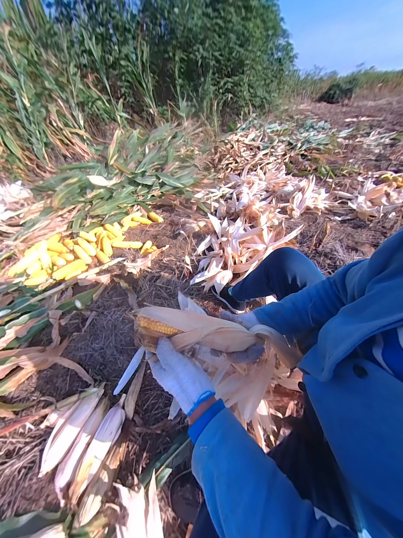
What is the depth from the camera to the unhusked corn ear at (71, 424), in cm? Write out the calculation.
Edge pixels: (102, 384), (41, 476)
Actual size across the line of sight ~ 38.5 cm
Size in the image = sqrt((102 - 41)**2 + (476 - 384)**2) = 110 px
Focal length ~ 170 px
Distance = focal length * actual size / size in the image = 170 * 38.5 / 110 = 59.5 cm
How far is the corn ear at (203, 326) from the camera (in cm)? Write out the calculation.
Edge pixels: (134, 314), (256, 337)
Actual size across the line of sight ~ 24.1 cm
Size in the image = sqrt((256 - 134)**2 + (337 - 314)**2) = 124 px
Distance = focal length * actual size / size in the image = 170 * 24.1 / 124 = 33.0 cm
